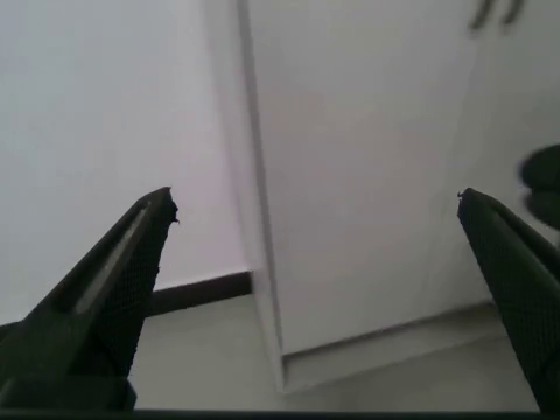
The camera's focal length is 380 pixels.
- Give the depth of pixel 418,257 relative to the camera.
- 47.5 centimetres.
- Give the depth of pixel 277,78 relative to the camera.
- 29.3 centimetres.
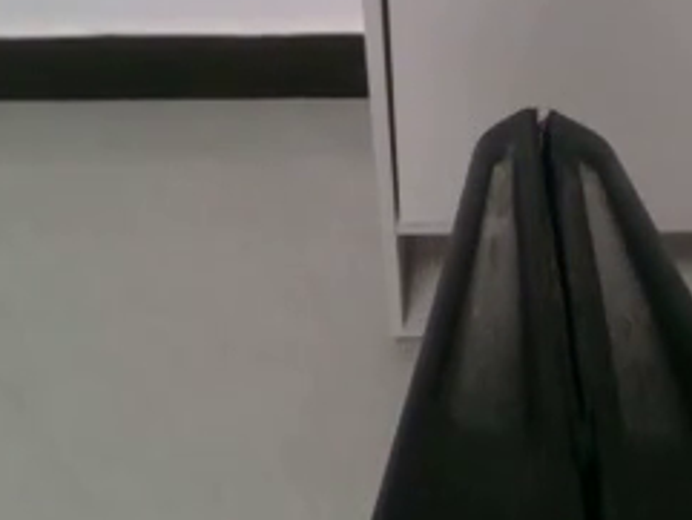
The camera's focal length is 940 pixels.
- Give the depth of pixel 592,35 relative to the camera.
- 37.9 centimetres.
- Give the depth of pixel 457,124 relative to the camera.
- 42.4 centimetres.
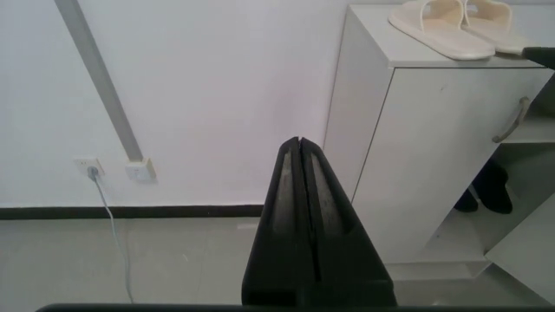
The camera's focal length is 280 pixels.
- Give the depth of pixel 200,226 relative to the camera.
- 86.3 centimetres.
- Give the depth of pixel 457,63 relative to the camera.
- 33.9 centimetres.
